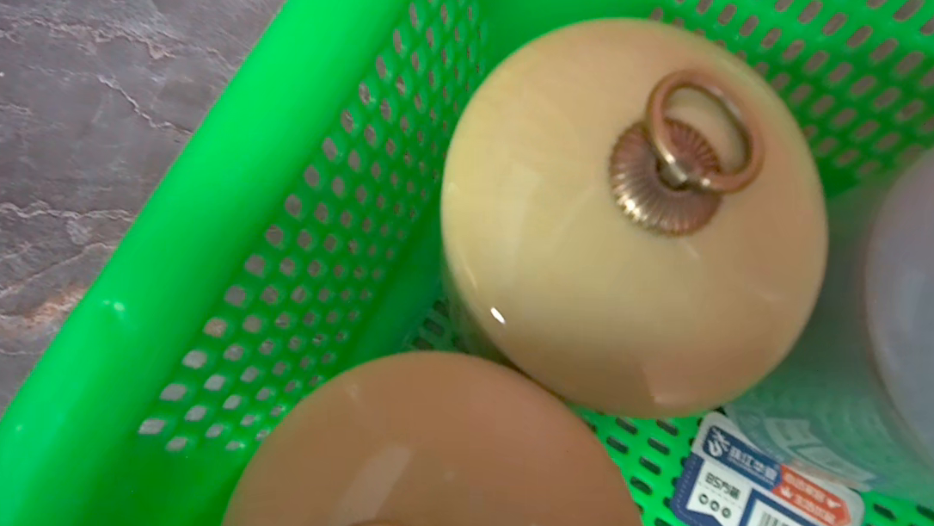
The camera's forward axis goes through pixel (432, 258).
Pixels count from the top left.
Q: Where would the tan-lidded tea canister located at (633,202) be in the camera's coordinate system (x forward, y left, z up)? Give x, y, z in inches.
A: [4.2, -1.5, 0.3]
